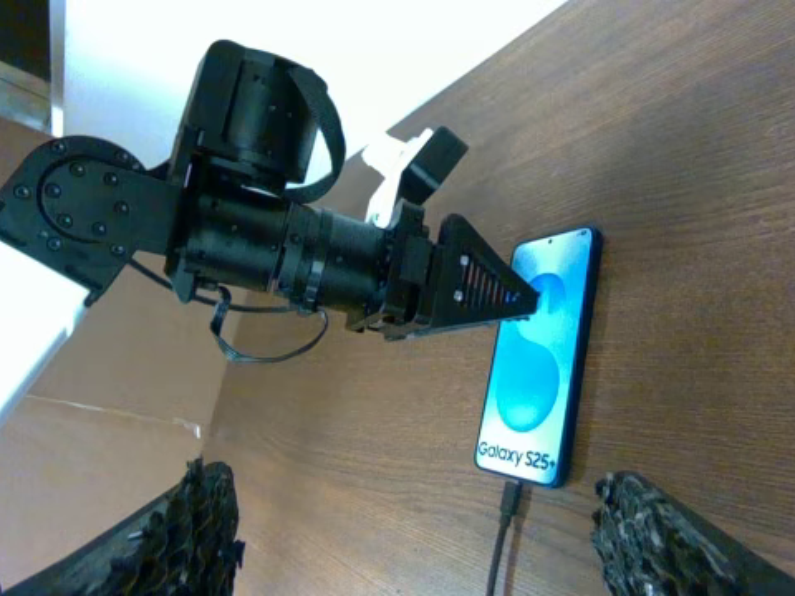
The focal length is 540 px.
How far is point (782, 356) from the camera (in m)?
0.229
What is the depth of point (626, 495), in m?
0.087
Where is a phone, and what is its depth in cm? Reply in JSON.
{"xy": [539, 353], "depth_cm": 33.5}
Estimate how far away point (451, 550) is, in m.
0.357
